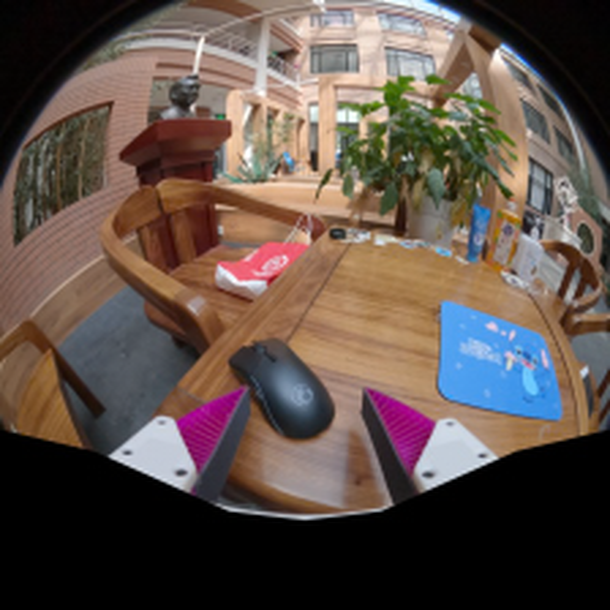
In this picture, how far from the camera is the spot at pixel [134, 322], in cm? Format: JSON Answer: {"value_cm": 114.8}
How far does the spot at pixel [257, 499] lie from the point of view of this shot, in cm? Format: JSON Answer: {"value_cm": 15.2}
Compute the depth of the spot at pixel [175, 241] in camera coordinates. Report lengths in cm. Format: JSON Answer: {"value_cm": 83.9}
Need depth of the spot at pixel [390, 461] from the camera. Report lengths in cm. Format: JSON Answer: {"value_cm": 8.2}
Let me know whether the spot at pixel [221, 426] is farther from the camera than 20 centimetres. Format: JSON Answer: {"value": false}
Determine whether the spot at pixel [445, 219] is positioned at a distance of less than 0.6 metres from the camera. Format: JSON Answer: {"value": false}
